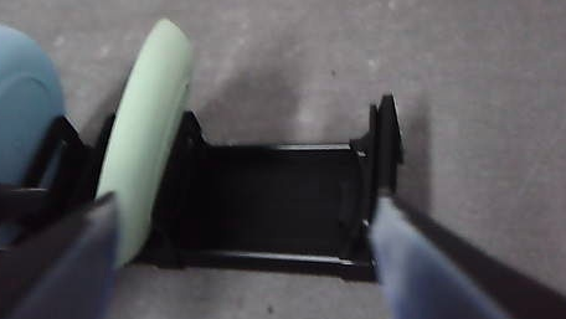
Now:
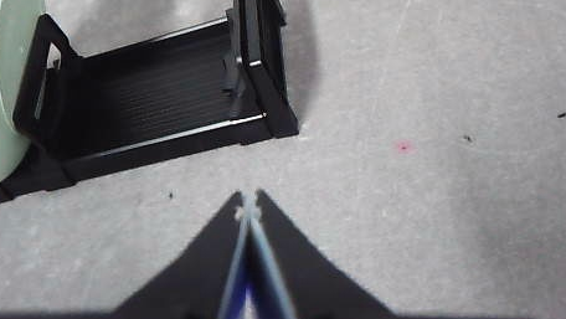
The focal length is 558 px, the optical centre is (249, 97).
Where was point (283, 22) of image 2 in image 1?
[401, 160]
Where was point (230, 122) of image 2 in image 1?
[339, 260]
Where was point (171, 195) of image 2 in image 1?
[270, 310]
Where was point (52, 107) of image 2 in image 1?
[177, 192]
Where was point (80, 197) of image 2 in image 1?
[186, 283]
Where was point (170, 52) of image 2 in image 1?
[289, 158]
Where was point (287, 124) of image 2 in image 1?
hidden
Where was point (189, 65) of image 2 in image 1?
[304, 179]
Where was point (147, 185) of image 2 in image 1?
[248, 291]
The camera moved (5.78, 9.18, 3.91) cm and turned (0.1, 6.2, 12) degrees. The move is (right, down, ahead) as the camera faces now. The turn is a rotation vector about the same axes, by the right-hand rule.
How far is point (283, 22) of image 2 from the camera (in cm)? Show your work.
Match in image 1: (401, 160)
Lens distortion: small
With the camera's turn undone = (401, 160) rotated by (-0.1, -6.2, -12) degrees = (348, 133)
Disparity in y = 133 − 22 = 111 px
Pixels from centre = 133 − 97 = 36 px
Depth = (focal length × move down − pixels from centre × move ahead) ÷ disparity = (558 × 9.18 − 36 × 3.91) ÷ 111 = (5122.44 − 140.76) ÷ 111 = 4981.68 ÷ 111 = 44.9 cm
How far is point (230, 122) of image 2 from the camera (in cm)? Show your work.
Match in image 1: (339, 260)
Lens distortion: small
With the camera's turn undone = (339, 260) rotated by (-0.1, -6.2, -12) degrees = (310, 243)
Disparity in y = 243 − 122 = 121 px
Pixels from centre = 243 − 97 = 146 px
Depth = (focal length × move down − pixels from centre × move ahead) ÷ disparity = (558 × 9.18 − 146 × 3.91) ÷ 121 = (5122.44 − 570.86) ÷ 121 = 4551.58 ÷ 121 = 37.6 cm
